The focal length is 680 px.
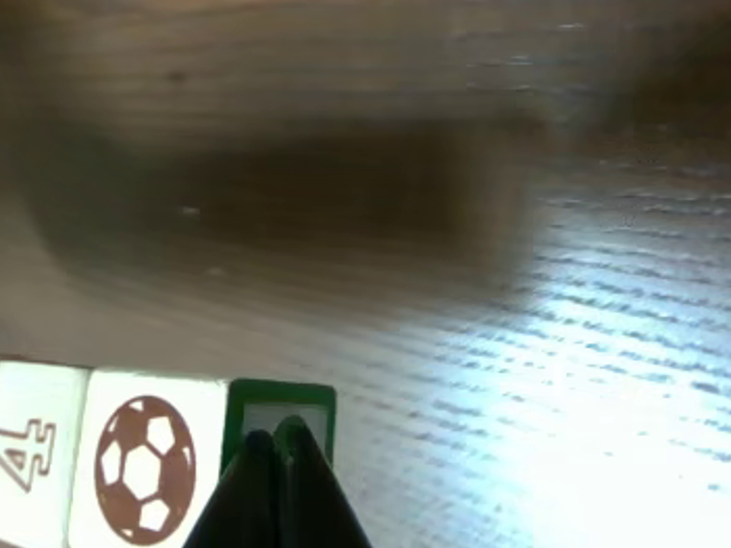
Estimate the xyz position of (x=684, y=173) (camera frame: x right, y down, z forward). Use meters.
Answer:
(0.052, -0.017, 0.119)

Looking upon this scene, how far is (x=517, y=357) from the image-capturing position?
5.64 inches

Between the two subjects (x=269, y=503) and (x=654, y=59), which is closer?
(x=269, y=503)

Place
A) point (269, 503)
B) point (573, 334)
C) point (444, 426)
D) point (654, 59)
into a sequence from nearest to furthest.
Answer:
point (269, 503) → point (654, 59) → point (573, 334) → point (444, 426)

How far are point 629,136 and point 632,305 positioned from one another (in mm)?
30

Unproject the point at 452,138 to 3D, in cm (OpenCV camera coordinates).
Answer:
(1.7, -2.7, 13.6)

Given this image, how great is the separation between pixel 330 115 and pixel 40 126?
0.110 m

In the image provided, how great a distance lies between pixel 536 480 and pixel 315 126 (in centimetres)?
8.9

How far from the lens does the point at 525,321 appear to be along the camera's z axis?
140mm

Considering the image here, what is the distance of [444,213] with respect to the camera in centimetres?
14.2

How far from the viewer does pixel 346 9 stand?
139 mm

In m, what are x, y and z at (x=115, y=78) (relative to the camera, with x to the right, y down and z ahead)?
(-0.070, -0.055, 0.179)

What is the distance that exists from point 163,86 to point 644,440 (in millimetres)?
136

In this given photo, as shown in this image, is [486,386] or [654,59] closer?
[654,59]

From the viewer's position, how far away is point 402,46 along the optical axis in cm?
13.6

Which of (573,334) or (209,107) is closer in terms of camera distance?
(573,334)

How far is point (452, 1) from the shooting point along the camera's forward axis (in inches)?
5.05

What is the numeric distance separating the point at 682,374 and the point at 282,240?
0.087 meters

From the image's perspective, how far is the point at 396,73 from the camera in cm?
13.8

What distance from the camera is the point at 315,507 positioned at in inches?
2.78

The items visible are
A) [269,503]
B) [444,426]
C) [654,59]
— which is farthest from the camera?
[444,426]

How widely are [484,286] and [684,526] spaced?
0.056 meters

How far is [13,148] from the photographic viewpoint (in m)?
0.212
